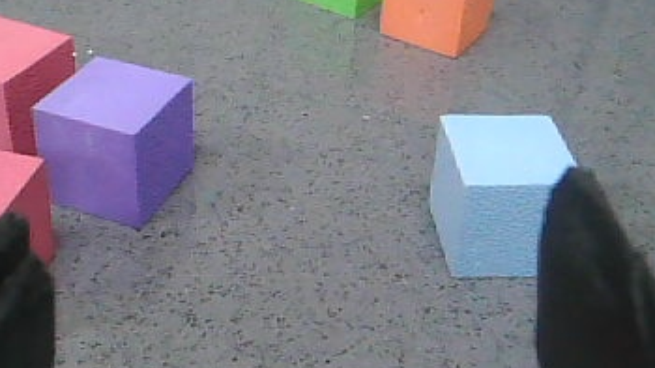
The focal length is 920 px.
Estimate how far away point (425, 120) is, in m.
0.580
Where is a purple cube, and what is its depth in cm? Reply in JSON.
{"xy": [116, 124], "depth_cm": 45.6}
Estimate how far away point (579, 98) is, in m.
0.612
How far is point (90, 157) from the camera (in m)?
0.465
